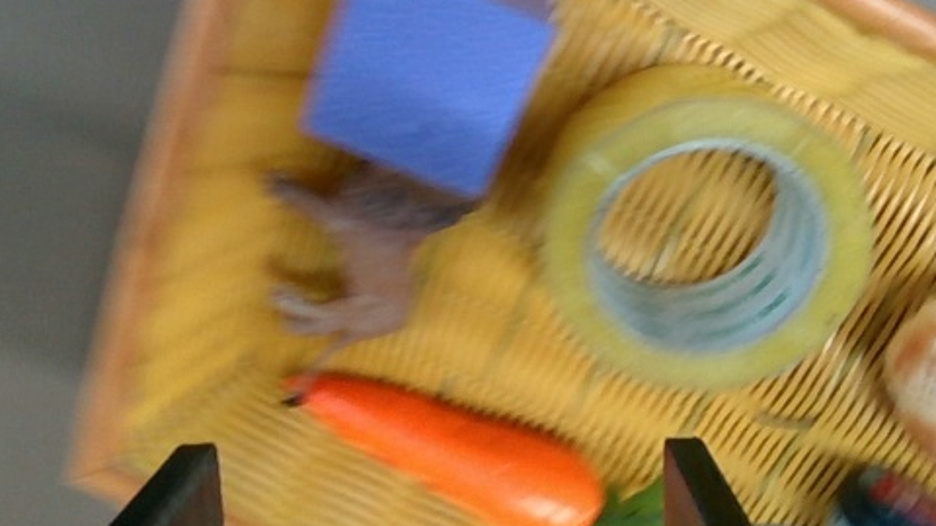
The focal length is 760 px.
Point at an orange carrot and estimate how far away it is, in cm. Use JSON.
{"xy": [509, 474], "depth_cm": 31.2}
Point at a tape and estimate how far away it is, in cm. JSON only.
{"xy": [730, 330], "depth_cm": 27.3}
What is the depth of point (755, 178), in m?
0.29
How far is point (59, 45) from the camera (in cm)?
29.1
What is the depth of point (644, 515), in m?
0.33
